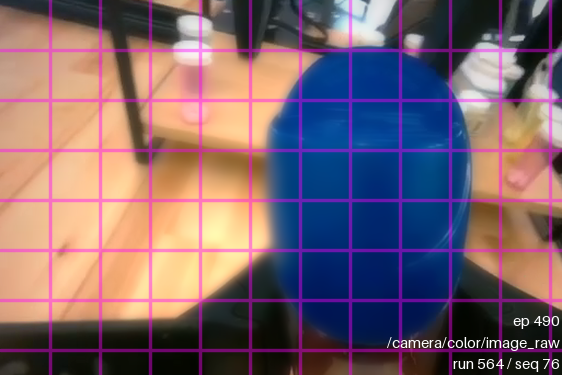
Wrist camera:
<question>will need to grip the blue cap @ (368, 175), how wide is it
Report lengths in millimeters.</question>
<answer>Approximately 36 millimeters.</answer>
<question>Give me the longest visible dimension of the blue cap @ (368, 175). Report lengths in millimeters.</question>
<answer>Approximately 60 millimeters.</answer>
